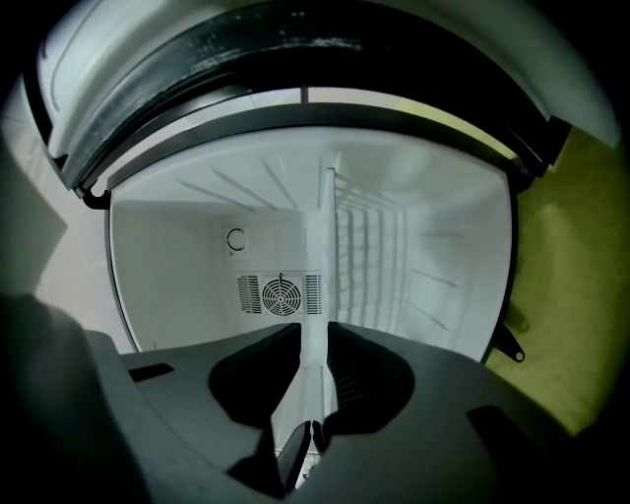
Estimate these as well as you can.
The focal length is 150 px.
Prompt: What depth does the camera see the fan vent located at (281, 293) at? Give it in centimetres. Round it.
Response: 29

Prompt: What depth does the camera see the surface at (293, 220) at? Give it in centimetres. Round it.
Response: 28

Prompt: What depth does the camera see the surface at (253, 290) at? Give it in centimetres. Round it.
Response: 29

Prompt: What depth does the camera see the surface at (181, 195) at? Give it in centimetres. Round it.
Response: 13

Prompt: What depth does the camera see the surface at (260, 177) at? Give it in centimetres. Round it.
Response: 12

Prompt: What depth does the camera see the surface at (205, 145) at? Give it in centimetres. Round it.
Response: 7

